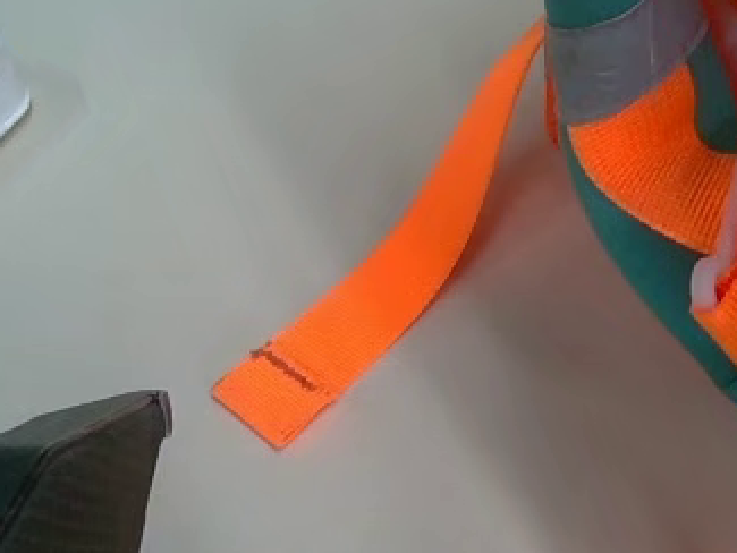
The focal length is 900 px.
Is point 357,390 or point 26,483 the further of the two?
point 357,390

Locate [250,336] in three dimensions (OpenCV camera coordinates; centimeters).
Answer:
(-2.5, 1.3, 19.0)

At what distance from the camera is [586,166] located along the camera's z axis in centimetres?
14.9

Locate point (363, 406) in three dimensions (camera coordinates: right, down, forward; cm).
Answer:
(-0.1, 2.6, 17.8)

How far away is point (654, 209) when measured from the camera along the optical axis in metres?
0.148

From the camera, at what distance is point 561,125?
151 millimetres

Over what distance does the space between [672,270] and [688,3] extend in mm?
43

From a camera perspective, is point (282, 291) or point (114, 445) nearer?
point (114, 445)

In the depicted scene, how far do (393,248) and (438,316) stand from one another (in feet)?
0.060

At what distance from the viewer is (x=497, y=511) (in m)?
0.159

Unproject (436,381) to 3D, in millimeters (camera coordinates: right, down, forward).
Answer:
(14, 21, 179)

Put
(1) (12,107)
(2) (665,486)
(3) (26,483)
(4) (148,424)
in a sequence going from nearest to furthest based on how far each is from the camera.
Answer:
(3) (26,483), (4) (148,424), (2) (665,486), (1) (12,107)

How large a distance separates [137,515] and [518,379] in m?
0.100

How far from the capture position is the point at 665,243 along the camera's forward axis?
15.2cm

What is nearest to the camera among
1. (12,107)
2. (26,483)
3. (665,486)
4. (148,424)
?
(26,483)

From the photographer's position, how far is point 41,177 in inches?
9.07

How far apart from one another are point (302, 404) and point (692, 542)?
7.8cm

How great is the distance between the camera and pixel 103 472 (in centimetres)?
8.2

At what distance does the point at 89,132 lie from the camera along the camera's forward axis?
0.239 metres

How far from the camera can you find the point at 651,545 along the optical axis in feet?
0.498

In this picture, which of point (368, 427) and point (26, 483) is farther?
point (368, 427)

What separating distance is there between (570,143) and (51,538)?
0.108 m

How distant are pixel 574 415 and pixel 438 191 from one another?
0.059 metres
